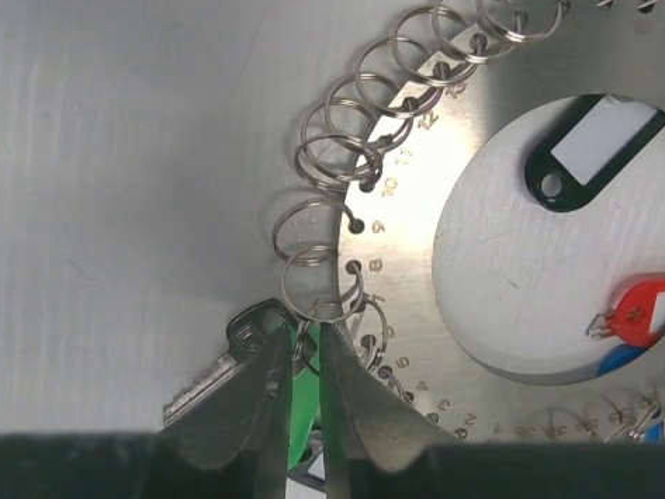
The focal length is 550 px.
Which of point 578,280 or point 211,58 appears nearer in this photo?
point 211,58

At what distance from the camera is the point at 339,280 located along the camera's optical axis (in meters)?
0.155

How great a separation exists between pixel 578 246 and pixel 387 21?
8.6cm

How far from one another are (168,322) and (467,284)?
0.285 ft

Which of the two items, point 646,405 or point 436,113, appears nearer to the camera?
point 436,113

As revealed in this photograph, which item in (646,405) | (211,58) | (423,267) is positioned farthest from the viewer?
(646,405)

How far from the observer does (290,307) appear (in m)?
0.155

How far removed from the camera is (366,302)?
0.519ft

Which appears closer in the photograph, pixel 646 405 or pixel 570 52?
pixel 570 52

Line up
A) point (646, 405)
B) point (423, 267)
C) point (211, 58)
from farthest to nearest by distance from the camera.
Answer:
point (646, 405) → point (423, 267) → point (211, 58)

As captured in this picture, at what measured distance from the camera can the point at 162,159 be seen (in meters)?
0.140

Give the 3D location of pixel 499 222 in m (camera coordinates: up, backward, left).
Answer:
(0.007, -0.160, -0.048)

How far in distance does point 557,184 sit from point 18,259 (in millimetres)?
148

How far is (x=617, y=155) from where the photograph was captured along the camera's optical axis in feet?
0.525

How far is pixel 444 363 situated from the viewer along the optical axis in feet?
0.550

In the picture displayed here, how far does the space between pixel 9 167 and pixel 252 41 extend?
68 millimetres

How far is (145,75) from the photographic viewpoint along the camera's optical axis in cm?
13.4

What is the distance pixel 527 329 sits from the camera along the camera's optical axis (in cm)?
17.0

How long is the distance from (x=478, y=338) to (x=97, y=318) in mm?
111

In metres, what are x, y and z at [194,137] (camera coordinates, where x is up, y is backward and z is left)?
(0.029, -0.140, 0.035)

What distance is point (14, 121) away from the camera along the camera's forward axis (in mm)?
132

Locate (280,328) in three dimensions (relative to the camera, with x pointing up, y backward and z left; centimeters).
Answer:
(-2.1, -14.7, 1.4)

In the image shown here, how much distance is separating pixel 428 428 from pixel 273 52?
0.325 ft
